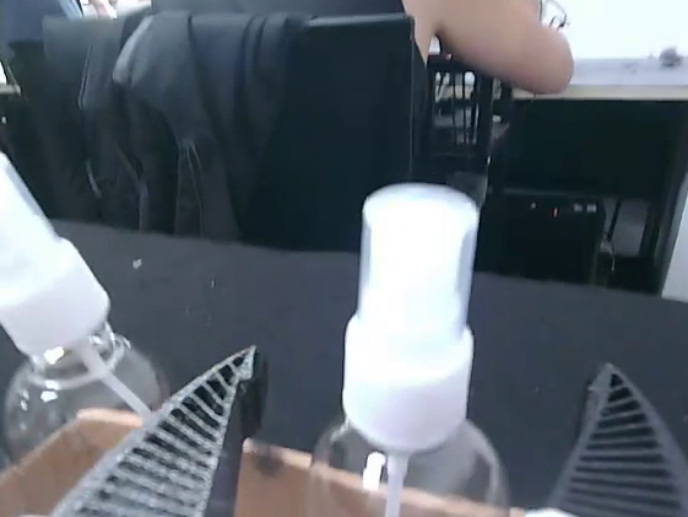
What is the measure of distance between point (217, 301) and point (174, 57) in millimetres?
323

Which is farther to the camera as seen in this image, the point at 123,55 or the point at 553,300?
the point at 123,55

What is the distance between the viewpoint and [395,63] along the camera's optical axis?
0.567m

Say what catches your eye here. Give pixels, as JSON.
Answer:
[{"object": "bottle", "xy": [413, 310]}]

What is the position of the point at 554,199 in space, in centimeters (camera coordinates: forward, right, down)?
(152.8, 56.7, -15.8)

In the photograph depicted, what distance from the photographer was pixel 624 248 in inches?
63.97

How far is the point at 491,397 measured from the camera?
254 millimetres

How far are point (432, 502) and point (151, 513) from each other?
0.169ft

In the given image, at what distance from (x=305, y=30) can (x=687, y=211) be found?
1399 mm

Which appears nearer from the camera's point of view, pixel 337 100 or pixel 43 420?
pixel 43 420

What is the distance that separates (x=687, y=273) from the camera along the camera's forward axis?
5.255ft

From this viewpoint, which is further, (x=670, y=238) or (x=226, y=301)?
(x=670, y=238)

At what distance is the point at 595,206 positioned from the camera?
4.965 feet

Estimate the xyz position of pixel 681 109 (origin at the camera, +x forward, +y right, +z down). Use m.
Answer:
(1.401, 0.823, -0.363)

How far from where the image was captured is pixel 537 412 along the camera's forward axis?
0.806 feet

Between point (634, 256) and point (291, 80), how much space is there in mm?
1384

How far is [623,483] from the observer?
0.270 feet

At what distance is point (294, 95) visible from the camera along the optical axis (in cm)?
56.5
